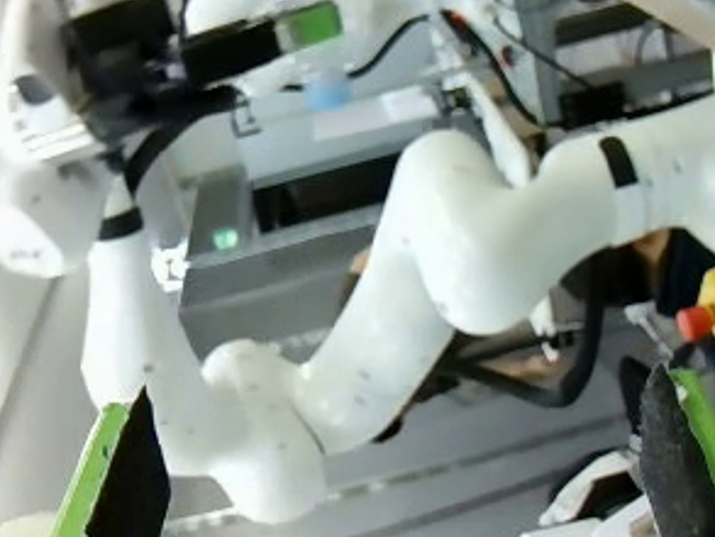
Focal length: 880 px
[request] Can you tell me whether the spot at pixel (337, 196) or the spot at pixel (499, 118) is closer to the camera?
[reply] The spot at pixel (499, 118).
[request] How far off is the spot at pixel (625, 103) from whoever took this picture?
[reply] It's about 203 cm away.
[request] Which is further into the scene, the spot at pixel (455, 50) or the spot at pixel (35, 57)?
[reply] It would be the spot at pixel (455, 50).
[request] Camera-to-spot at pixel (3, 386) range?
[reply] The depth is 292 cm.
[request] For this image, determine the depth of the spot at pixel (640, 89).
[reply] Depth: 202 cm.
